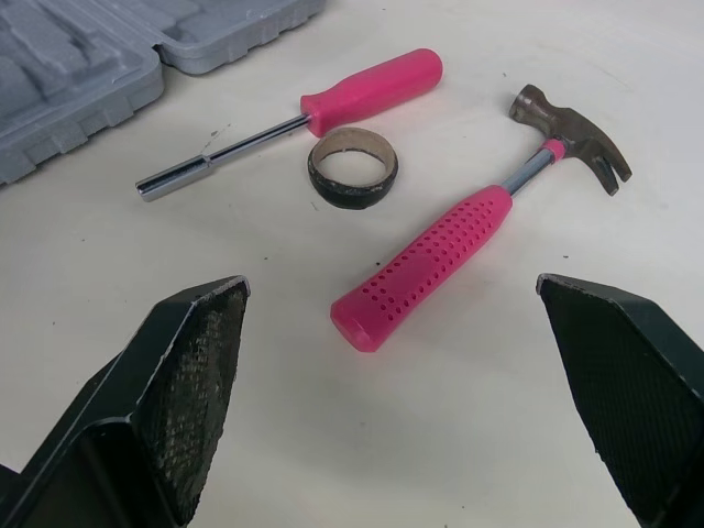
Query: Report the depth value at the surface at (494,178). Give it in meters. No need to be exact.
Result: About 0.21 m.
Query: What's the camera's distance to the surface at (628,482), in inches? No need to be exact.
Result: About 3 in.
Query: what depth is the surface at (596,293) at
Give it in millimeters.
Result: About 80 mm.
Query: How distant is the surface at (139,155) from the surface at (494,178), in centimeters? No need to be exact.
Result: About 17 cm.
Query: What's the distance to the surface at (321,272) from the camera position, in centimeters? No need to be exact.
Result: About 18 cm.
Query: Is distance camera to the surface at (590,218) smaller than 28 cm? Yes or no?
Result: Yes.
